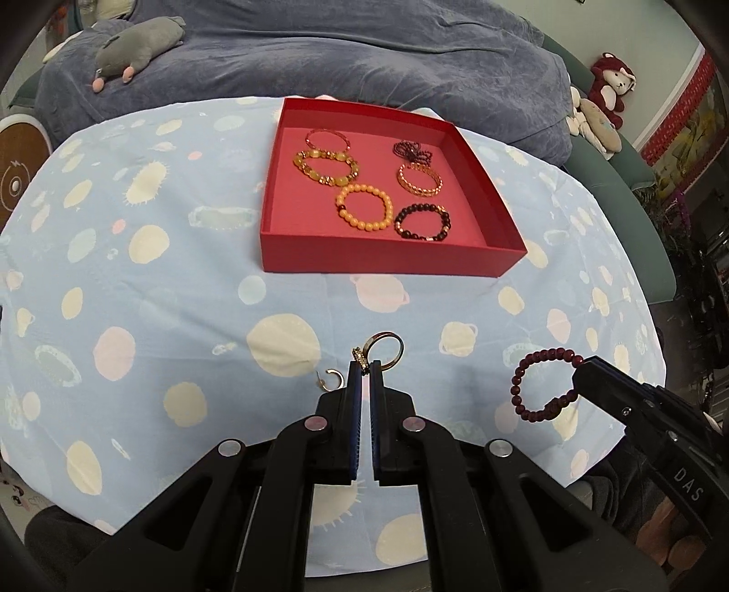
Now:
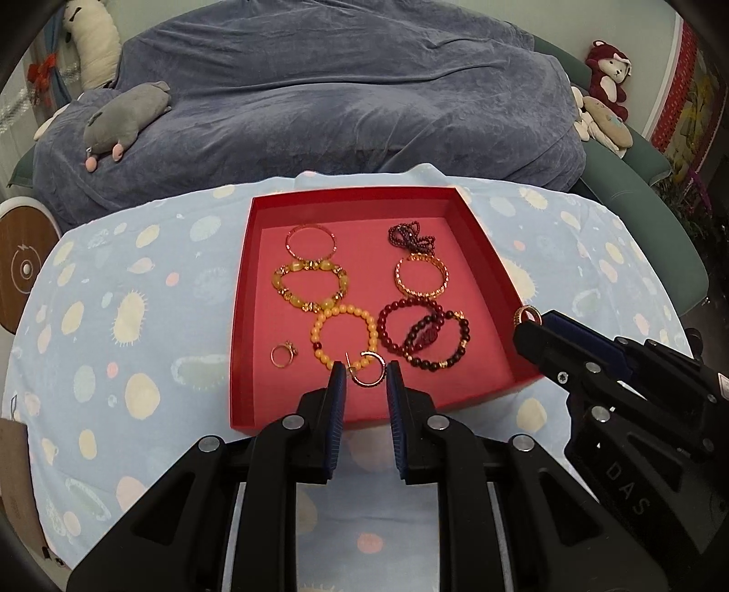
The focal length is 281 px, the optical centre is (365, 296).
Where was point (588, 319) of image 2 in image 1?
[557, 249]
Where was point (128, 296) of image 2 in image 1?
[147, 166]
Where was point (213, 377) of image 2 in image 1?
[229, 223]
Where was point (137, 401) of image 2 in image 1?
[143, 248]
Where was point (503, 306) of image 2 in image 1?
[486, 208]
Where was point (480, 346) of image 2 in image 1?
[466, 235]
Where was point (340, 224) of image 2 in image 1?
[353, 134]
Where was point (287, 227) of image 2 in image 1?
[307, 129]
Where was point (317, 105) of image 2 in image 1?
[329, 55]
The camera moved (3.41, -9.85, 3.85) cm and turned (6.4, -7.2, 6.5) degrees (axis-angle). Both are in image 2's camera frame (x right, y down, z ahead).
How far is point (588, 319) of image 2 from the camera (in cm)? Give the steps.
Same point in image 1: (557, 249)
Lens distortion: too large to triangulate
Depth by eye ~ 27.7 cm
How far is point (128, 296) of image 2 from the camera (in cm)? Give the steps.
Same point in image 1: (147, 166)
Lens distortion: too large to triangulate
Depth by eye ~ 24.7 cm
